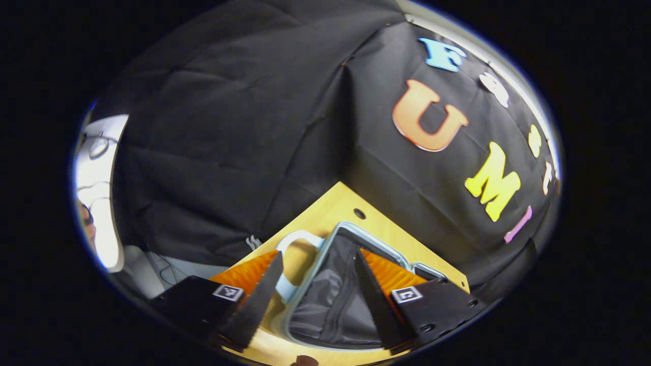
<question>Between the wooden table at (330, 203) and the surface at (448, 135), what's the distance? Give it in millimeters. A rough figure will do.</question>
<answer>approx. 538 millimeters</answer>
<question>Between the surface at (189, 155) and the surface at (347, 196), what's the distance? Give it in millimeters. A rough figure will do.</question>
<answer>approx. 566 millimeters</answer>
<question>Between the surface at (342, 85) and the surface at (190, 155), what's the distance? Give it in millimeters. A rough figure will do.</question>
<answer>approx. 629 millimeters</answer>
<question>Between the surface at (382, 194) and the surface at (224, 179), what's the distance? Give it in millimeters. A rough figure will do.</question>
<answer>approx. 616 millimeters</answer>
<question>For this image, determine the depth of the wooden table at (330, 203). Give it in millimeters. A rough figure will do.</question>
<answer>approx. 461 millimeters</answer>
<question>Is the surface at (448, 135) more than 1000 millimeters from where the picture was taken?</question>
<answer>no</answer>
